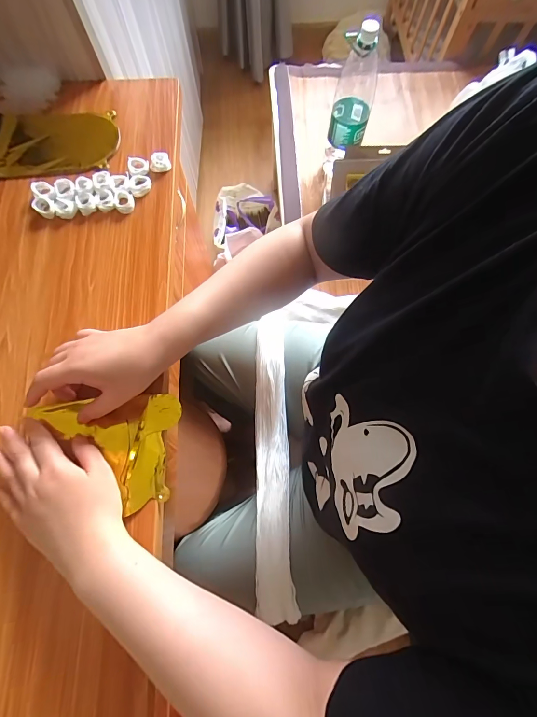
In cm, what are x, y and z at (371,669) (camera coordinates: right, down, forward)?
(8.1, 24.4, 27.6)

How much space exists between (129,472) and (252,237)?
860 mm

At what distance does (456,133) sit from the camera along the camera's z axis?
243 millimetres

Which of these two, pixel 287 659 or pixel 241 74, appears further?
pixel 241 74

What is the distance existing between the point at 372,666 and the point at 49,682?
30.1 centimetres

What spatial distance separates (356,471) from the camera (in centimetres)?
31.1

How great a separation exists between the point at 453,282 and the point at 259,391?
0.44m

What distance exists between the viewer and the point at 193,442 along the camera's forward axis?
0.66m

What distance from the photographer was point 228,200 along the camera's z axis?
1171 mm

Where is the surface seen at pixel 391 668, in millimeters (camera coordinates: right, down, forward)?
(95, 241, 273)

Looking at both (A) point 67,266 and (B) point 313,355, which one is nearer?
(A) point 67,266

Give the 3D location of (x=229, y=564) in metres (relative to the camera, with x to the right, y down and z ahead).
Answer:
(-0.060, 0.318, 0.544)

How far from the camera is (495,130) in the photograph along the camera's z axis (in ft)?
0.71

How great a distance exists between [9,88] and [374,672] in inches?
34.27

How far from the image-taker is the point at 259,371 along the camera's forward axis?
61.7 cm

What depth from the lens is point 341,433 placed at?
0.33 metres

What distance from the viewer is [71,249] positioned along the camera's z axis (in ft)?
1.53

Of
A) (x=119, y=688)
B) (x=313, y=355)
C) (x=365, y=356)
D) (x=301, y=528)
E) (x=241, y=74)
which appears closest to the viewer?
(x=365, y=356)

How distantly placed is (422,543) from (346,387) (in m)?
0.13

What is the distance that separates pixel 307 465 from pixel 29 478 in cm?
33.2

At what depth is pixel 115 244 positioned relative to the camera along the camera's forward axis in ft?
1.53

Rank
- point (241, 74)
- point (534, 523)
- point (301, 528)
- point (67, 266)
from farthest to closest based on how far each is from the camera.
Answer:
point (241, 74) > point (301, 528) > point (67, 266) > point (534, 523)

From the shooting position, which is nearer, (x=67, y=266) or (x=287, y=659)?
(x=287, y=659)
